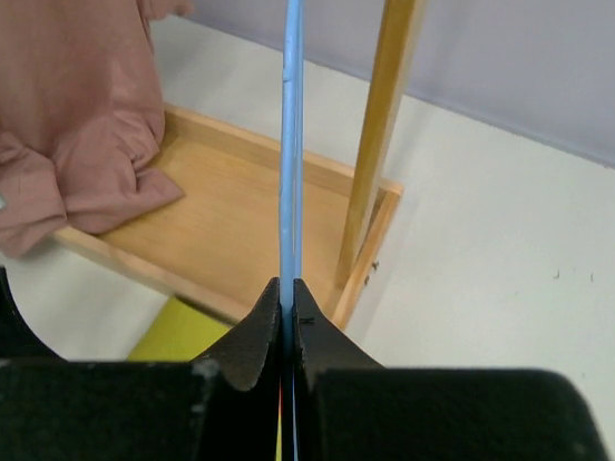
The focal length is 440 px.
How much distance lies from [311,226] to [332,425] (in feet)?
1.78

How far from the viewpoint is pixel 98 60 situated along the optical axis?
52.5 centimetres

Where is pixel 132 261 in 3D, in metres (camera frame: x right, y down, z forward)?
(-0.202, 0.035, 0.494)

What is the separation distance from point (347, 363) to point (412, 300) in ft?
1.54

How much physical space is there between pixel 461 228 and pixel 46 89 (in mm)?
551

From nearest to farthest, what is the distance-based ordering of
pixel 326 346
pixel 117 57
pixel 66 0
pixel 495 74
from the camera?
pixel 326 346
pixel 66 0
pixel 117 57
pixel 495 74

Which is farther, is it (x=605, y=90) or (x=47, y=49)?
(x=605, y=90)

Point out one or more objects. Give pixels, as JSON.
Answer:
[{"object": "hanger", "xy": [293, 139]}]

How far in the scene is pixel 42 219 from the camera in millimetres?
510

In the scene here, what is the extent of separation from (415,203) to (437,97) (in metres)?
0.21

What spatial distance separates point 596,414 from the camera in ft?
1.53

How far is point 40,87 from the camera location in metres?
0.51

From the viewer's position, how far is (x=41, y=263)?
21.65 inches

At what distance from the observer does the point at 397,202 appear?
1.785 feet

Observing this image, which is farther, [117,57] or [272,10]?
[272,10]

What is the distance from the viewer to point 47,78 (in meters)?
0.51

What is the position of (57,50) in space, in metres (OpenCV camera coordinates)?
(-0.287, -0.206, 0.490)

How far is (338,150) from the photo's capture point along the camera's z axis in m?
0.65
